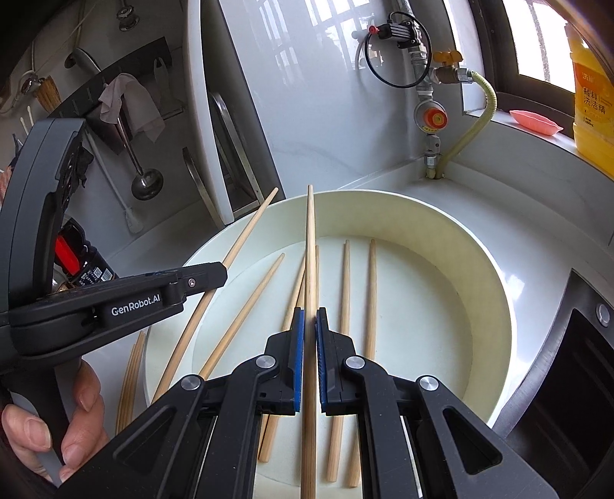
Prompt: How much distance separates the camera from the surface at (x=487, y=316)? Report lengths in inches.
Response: 5.3in

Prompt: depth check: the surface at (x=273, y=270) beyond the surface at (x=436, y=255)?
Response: Yes

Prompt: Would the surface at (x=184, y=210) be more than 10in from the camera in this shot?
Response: Yes

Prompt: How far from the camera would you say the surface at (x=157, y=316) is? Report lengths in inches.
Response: 3.2in

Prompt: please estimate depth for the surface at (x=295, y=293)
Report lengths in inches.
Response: 9.2in

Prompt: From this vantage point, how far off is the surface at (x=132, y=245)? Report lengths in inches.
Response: 17.7in

